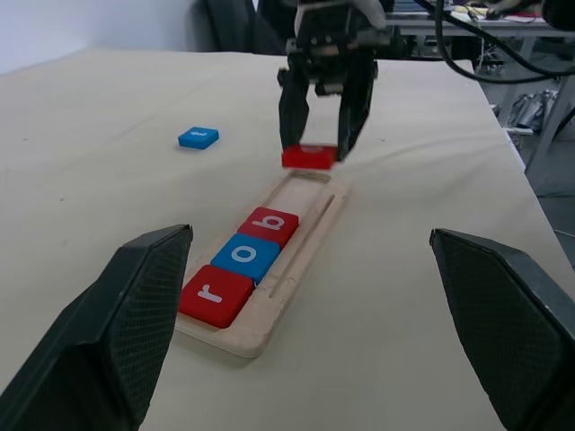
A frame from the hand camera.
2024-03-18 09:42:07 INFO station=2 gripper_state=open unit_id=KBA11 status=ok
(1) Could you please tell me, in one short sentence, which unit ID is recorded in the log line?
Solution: The unit ID recorded in the log line is KBA11.
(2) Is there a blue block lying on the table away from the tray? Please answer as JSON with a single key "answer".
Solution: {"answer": "yes"}
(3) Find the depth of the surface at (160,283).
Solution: 0.077 m
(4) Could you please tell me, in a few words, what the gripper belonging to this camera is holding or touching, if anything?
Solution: Nothing; its jaws are open.
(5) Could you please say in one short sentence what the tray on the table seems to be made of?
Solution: The tray seems to be made of light-coloured wood.
